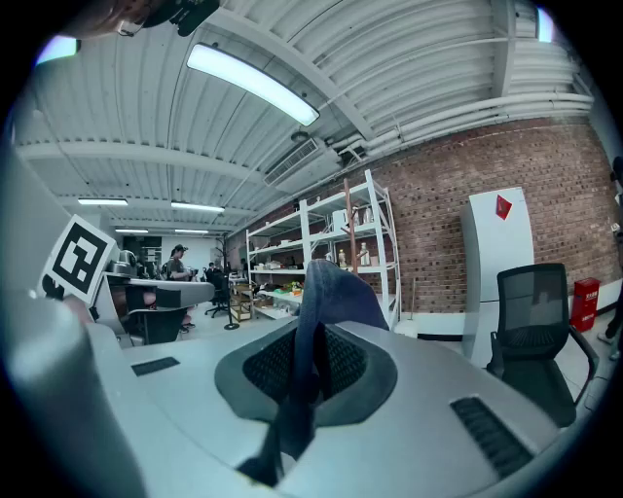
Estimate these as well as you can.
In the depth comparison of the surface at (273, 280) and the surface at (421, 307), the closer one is the surface at (421, 307).
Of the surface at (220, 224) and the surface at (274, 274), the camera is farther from the surface at (220, 224).
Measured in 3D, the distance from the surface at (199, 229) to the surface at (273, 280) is 3.9 metres.
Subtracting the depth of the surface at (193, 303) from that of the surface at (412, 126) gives 1.0 metres.
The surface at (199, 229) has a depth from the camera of 4.9 metres.
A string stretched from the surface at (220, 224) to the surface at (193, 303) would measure 6.5 metres.
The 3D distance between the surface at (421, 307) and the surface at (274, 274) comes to 3.1 metres.
